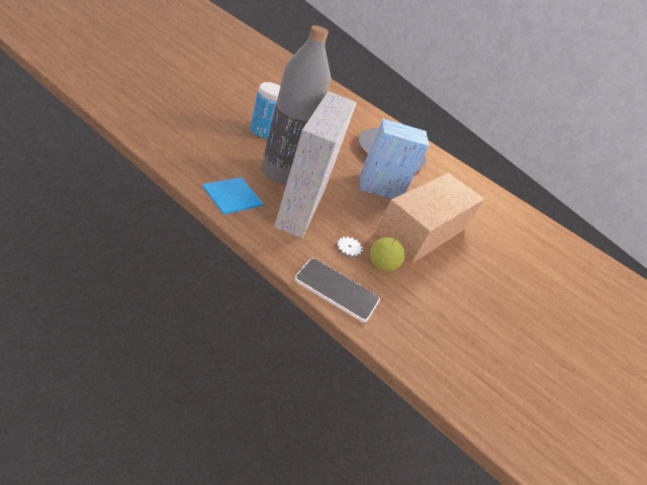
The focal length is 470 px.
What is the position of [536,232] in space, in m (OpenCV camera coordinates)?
(0.518, -0.023, 1.151)

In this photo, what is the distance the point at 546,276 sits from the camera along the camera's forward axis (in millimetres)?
1032

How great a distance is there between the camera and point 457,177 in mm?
1239

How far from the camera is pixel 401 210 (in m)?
0.901

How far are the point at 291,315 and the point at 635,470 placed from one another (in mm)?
1242

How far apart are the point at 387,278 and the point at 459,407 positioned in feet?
0.857

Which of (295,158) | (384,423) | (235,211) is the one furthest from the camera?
(384,423)

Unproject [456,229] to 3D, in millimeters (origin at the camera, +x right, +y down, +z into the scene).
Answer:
(285, -27, 1014)

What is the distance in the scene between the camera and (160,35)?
1.340m

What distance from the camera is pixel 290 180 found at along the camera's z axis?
820 millimetres

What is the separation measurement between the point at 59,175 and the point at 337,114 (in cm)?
163.8

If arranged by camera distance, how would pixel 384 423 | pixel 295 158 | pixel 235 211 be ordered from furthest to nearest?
pixel 384 423
pixel 235 211
pixel 295 158

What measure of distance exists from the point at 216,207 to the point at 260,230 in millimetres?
95

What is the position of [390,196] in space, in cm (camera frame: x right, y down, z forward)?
(15.3, -10.4, 107.3)

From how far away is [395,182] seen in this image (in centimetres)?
104.6

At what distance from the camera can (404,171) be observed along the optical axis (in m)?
1.026

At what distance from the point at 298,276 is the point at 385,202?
343 millimetres

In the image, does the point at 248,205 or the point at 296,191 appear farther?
the point at 248,205

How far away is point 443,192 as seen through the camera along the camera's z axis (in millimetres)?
984

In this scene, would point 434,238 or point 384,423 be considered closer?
point 434,238

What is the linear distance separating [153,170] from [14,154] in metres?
1.493

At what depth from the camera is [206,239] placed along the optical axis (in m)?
1.972
